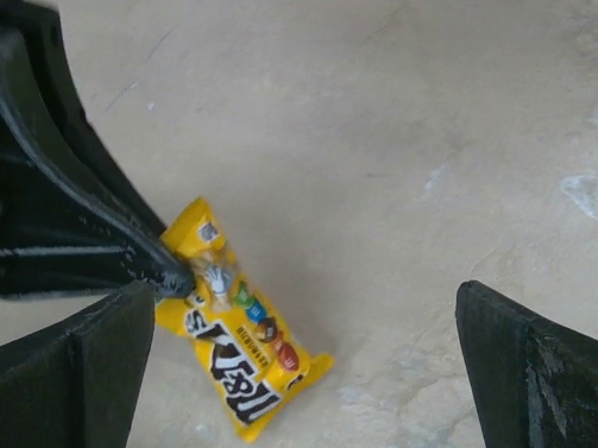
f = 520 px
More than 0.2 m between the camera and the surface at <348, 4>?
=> yes
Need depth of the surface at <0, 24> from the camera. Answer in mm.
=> It's 161 mm away.
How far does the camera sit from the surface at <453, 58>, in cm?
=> It's about 29.6 cm away.
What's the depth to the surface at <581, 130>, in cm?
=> That's 27.2 cm.
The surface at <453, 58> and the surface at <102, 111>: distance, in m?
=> Around 0.227 m, point to point.
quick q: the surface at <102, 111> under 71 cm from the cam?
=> yes
